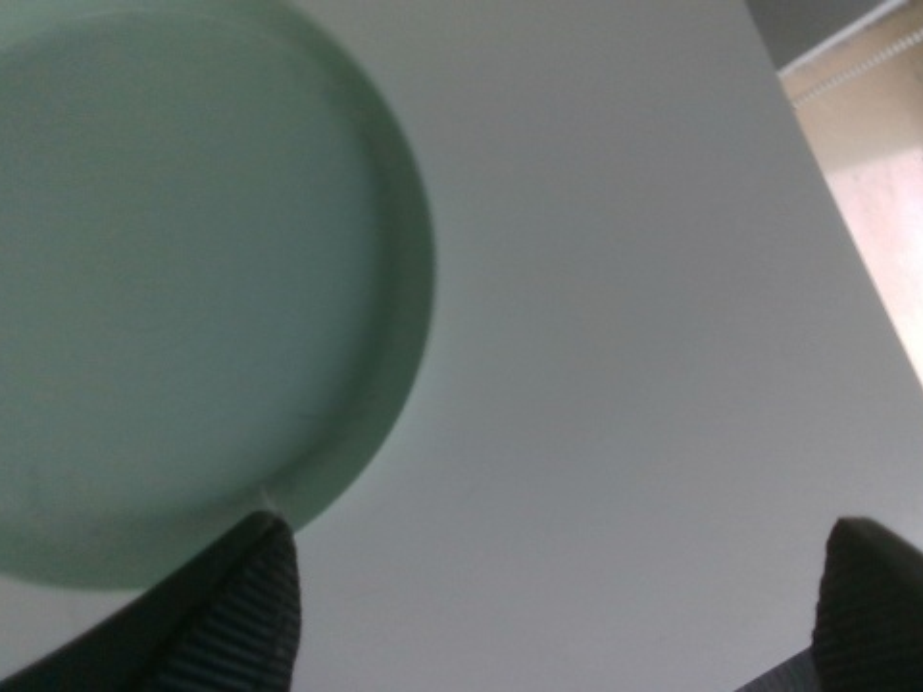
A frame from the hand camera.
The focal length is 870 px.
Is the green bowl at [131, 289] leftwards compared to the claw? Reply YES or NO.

YES.

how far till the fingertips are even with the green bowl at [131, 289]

~17.5 centimetres.

